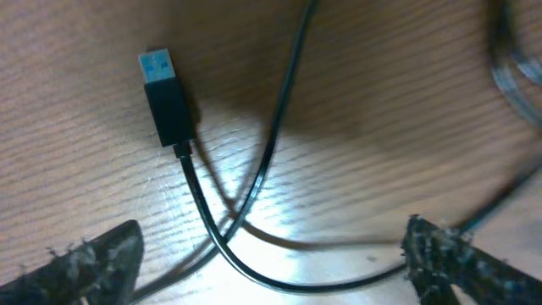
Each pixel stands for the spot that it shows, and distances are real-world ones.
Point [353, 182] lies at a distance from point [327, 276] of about 56 millimetres.
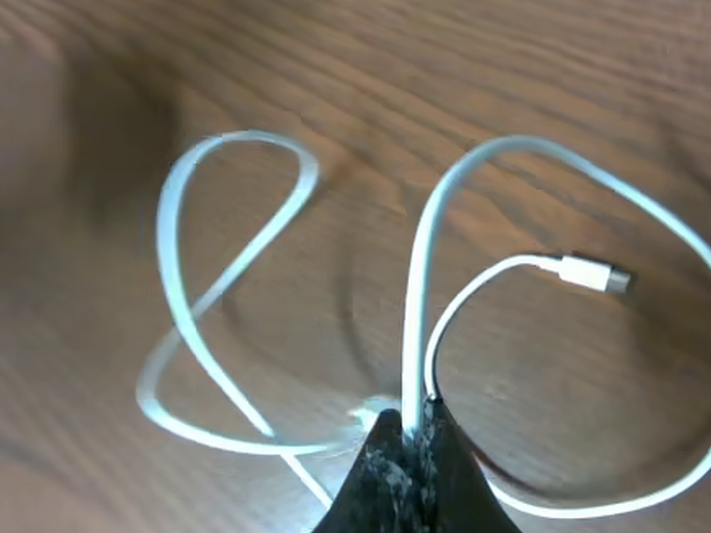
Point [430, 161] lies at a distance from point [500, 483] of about 131 millimetres.
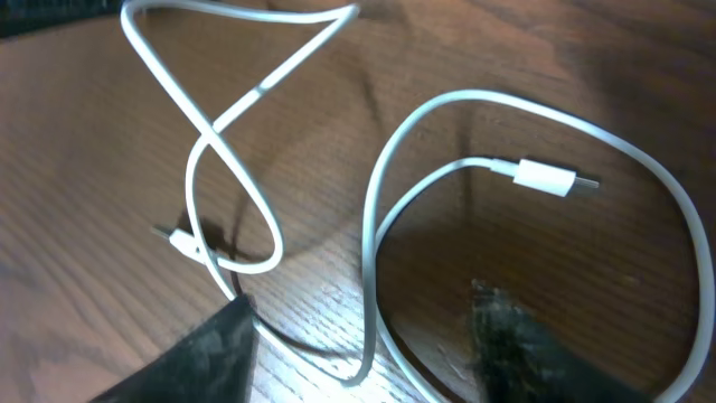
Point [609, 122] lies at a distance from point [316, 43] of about 113 millimetres.
